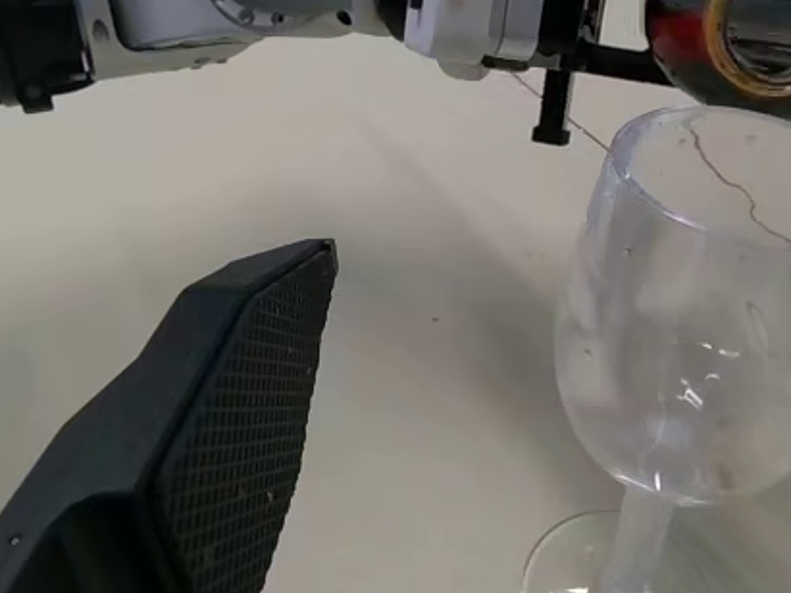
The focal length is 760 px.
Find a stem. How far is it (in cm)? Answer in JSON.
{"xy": [634, 557], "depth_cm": 24.9}
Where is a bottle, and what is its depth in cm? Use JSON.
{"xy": [724, 16], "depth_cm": 19.3}
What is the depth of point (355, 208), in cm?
42.3
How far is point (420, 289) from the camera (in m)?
0.372
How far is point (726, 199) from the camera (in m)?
0.186
